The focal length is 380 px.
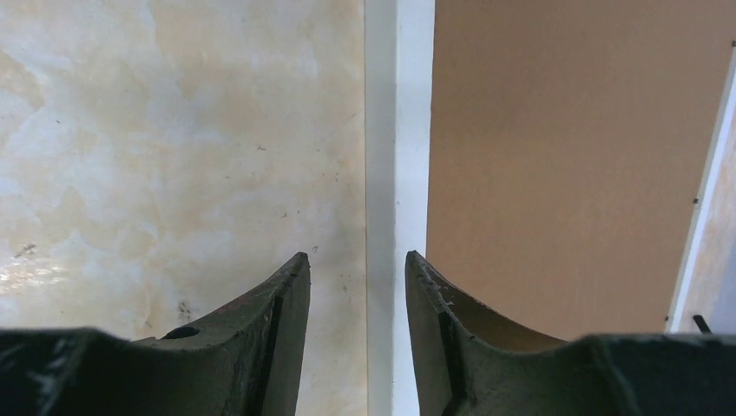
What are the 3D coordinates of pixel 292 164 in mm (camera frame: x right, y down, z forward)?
(-32, -20, 160)

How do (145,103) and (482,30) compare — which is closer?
(145,103)

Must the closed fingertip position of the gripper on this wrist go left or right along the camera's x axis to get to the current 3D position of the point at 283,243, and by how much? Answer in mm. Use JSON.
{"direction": "left", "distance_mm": 34}

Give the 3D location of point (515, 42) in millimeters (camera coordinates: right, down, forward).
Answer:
(76, -87, 192)

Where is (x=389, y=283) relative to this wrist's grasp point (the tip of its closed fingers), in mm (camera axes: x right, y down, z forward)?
(14, 14, 26)

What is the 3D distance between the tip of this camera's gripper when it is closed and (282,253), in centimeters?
3.9

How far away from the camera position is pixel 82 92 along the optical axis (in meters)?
0.119

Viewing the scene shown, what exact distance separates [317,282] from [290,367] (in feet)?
0.251

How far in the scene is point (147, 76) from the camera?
0.416ft

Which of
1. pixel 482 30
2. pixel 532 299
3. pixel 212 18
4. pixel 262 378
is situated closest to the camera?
pixel 262 378

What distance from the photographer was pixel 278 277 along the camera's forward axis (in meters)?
0.114

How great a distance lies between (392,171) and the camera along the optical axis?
159mm

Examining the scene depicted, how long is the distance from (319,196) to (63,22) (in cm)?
10.4

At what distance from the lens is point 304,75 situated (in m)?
0.153

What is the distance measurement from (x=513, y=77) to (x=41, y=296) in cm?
22.4

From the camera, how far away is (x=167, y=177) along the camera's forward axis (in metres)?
0.137

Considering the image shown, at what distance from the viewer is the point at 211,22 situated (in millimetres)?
132

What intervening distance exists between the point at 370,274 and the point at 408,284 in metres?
0.056

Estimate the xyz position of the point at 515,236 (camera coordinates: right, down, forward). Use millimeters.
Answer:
(87, 15, 223)

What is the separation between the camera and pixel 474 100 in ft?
0.614

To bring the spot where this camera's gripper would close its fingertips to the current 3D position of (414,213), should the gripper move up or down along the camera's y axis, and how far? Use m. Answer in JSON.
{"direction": "up", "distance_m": 0.019}

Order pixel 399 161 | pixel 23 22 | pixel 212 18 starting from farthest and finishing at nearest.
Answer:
pixel 399 161 → pixel 212 18 → pixel 23 22

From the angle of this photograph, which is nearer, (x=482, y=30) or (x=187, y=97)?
(x=187, y=97)

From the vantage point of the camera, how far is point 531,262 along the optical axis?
0.773ft

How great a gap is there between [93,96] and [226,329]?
97mm

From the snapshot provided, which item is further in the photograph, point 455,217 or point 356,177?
point 455,217

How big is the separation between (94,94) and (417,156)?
0.389 feet
